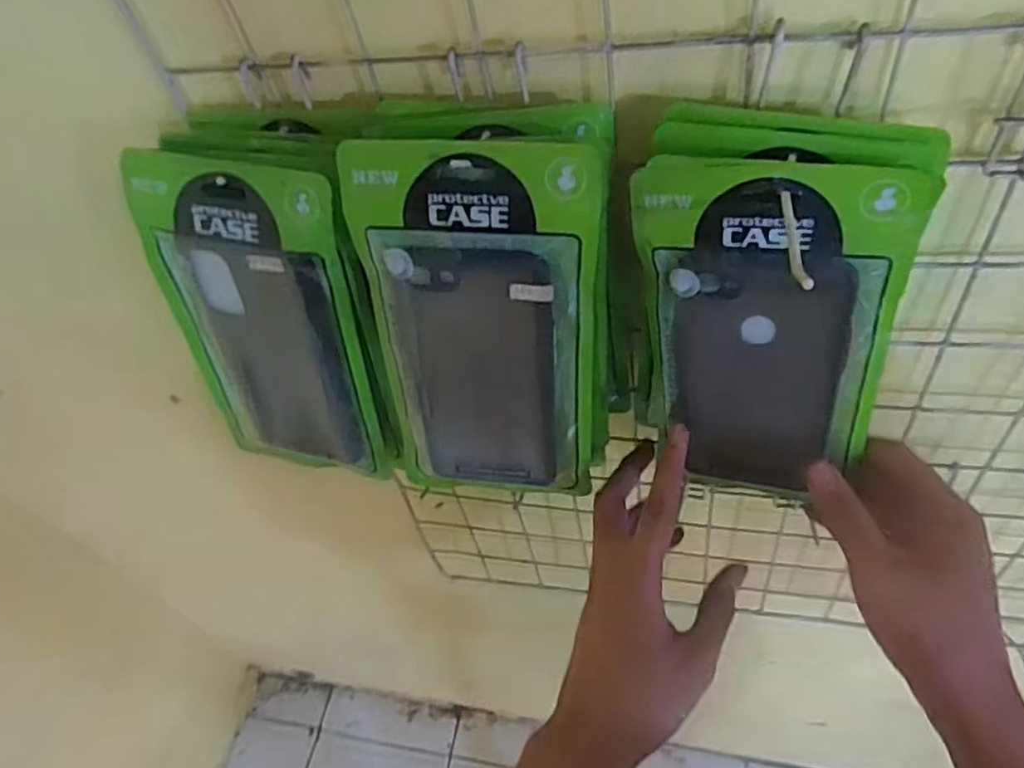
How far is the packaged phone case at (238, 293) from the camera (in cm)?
35.9
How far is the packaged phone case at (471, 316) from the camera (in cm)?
32.8
